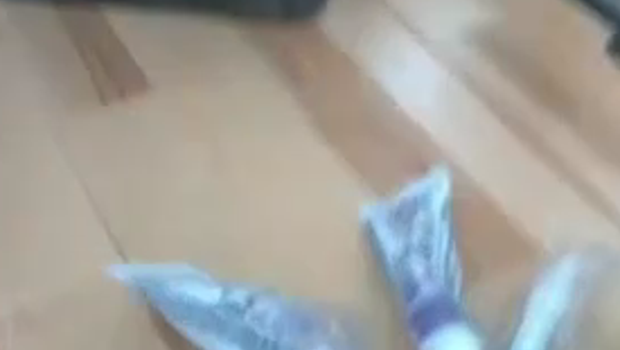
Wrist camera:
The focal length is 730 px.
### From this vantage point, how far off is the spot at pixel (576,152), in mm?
It's 304mm away.

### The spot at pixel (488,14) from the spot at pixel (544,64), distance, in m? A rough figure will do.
Just about 0.05m.

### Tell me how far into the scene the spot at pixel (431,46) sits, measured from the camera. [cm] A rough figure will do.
Roughly 36cm.

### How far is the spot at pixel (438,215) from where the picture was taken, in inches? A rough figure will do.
10in from the camera.

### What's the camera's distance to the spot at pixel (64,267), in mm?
Maybe 256mm.

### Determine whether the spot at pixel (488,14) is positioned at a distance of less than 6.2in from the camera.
Nope

